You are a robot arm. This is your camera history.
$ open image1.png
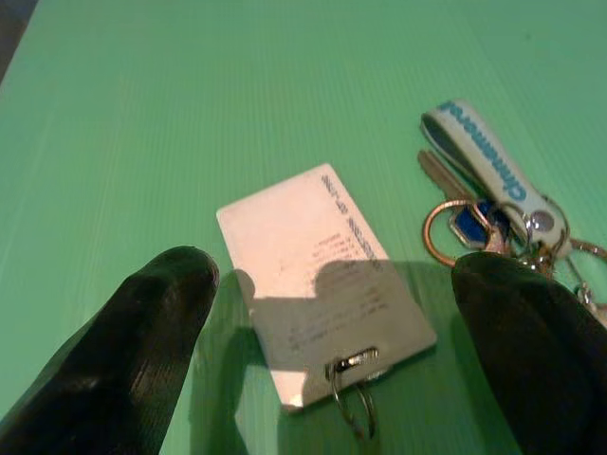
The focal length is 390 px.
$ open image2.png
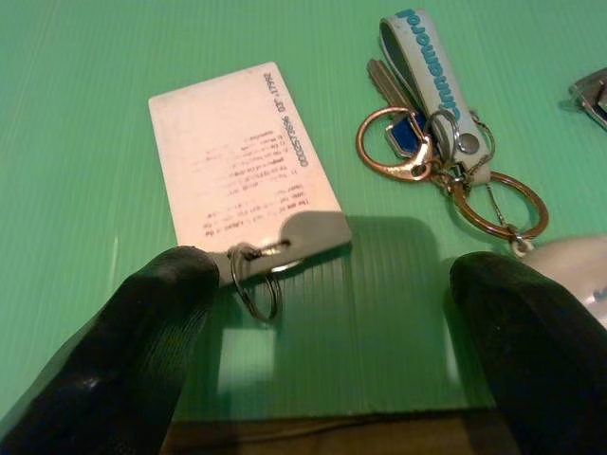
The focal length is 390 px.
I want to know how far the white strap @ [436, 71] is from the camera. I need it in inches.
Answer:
Roughly 4.5 inches.
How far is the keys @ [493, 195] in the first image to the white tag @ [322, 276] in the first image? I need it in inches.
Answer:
About 2.3 inches apart.
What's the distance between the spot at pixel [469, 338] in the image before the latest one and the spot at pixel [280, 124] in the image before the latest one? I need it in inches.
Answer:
Looks like 4.2 inches.
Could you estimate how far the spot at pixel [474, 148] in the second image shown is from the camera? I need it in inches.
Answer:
Approximately 4.3 inches.
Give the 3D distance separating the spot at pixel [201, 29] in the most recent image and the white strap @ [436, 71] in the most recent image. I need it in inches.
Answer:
About 3.7 inches.
